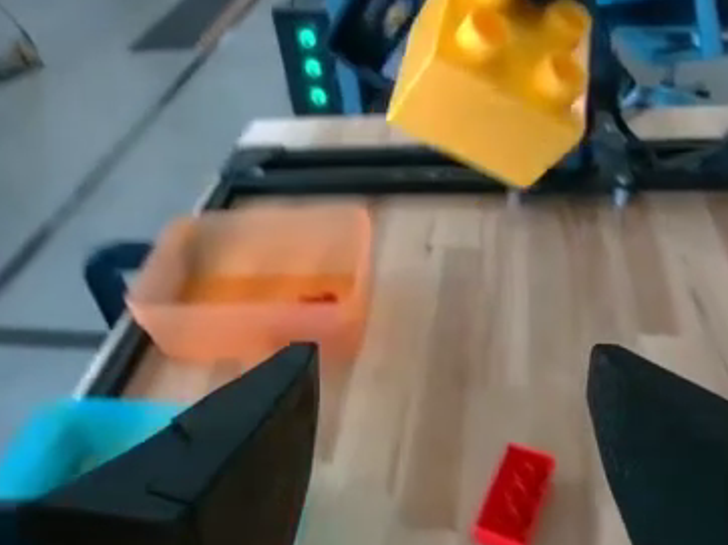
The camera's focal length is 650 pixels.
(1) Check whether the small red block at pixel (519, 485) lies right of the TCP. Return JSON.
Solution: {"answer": true}
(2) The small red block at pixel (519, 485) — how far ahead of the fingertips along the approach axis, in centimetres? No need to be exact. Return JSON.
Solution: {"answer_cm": 24}
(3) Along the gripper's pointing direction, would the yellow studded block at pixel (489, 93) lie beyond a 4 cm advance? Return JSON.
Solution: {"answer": false}
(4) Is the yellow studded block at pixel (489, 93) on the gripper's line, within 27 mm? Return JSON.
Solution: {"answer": false}
